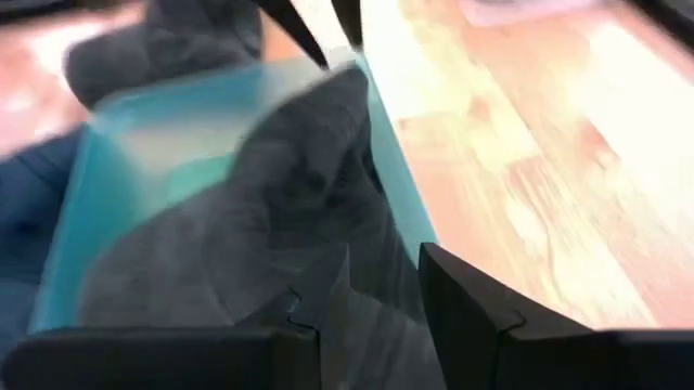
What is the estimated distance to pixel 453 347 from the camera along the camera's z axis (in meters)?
0.078

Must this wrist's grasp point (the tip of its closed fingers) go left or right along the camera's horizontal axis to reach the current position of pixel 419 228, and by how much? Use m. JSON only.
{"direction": "right", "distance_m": 0.034}

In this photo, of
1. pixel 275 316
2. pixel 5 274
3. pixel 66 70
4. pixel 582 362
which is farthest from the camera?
pixel 66 70

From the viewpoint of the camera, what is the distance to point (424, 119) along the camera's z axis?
283 mm

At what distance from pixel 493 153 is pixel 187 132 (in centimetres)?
23.2

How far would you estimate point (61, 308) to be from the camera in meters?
0.166

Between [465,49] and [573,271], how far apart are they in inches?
8.60

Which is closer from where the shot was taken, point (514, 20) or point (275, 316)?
point (275, 316)

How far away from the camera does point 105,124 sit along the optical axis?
9.13 inches

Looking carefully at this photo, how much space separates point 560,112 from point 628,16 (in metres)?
0.148

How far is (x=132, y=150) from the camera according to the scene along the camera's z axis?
25.1 centimetres

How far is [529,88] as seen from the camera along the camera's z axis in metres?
0.289

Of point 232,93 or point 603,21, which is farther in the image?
point 603,21

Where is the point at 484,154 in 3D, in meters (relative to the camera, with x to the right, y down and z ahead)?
(0.099, -0.033, 0.259)

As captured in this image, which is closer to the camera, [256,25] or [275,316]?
[275,316]

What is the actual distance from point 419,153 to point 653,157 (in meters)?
0.160

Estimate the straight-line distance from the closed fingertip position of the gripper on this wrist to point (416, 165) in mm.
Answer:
162

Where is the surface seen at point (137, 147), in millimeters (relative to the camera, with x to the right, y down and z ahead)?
(-155, -37, 255)

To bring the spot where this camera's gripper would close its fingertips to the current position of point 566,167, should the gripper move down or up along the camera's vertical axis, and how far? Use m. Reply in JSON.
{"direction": "up", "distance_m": 0.040}

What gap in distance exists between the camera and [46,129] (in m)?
0.331

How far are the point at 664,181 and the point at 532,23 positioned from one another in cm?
19.1

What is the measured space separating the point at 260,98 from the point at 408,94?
12.4cm

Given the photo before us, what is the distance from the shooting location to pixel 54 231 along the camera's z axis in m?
0.246

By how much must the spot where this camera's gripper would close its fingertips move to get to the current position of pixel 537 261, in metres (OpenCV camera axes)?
(0.103, 0.020, 0.102)

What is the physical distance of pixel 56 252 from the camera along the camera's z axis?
0.570 feet

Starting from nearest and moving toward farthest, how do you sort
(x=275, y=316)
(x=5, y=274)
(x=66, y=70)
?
(x=275, y=316) → (x=5, y=274) → (x=66, y=70)

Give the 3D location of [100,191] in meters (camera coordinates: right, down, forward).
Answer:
(-0.152, -0.004, 0.213)
